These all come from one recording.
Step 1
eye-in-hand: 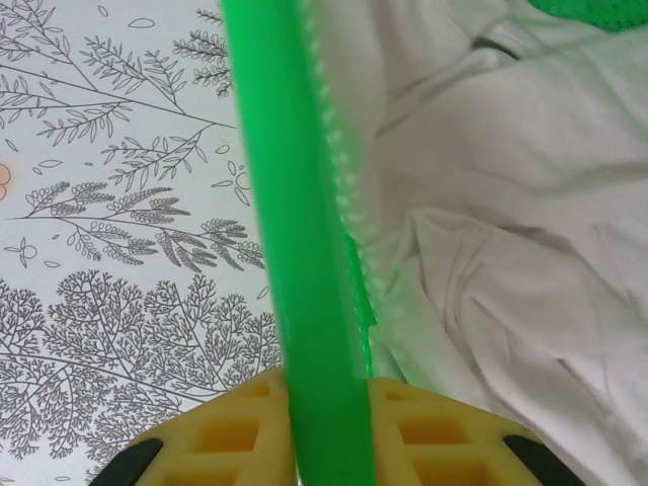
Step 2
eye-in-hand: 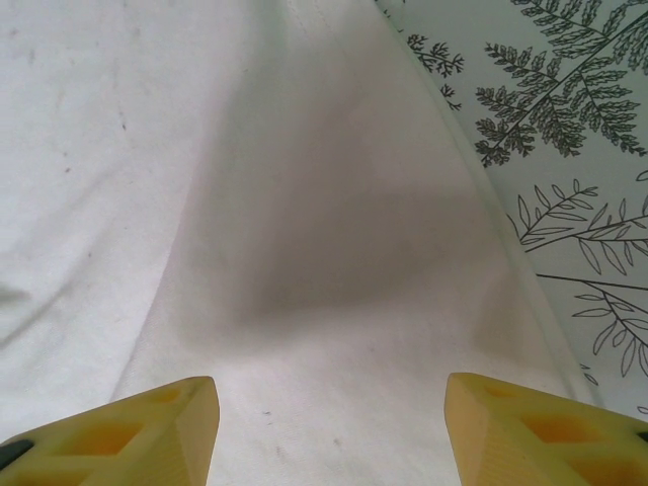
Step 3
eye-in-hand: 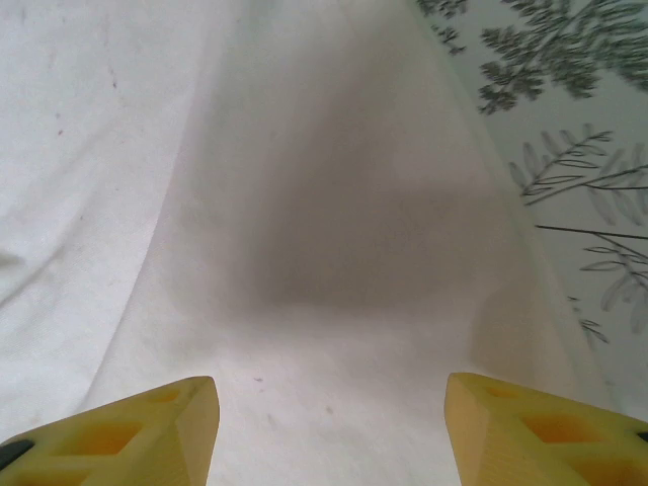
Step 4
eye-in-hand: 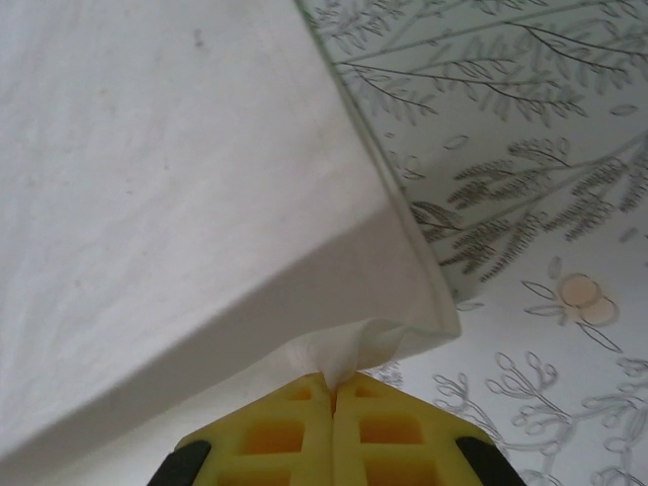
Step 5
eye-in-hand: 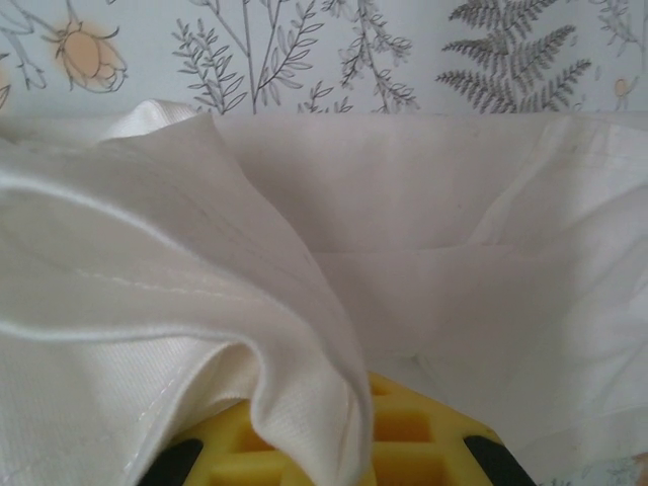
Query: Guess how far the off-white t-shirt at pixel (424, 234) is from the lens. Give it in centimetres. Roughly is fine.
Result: 18 cm.
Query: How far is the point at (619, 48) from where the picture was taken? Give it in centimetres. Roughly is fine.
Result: 20 cm.
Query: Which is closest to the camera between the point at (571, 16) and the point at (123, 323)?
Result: The point at (123, 323).
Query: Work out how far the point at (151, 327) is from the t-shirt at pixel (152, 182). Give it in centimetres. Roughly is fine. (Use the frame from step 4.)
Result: 8 cm.
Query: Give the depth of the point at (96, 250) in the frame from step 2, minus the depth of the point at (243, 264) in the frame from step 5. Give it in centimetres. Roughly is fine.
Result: 7 cm.
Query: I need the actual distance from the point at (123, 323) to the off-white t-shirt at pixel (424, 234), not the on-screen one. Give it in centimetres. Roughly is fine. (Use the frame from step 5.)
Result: 13 cm.
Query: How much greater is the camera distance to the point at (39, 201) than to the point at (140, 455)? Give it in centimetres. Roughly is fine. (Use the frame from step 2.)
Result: 9 cm.
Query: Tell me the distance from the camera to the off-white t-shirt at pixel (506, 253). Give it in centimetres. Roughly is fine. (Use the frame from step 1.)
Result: 19 cm.
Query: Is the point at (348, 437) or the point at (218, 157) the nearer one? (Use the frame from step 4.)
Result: The point at (348, 437).
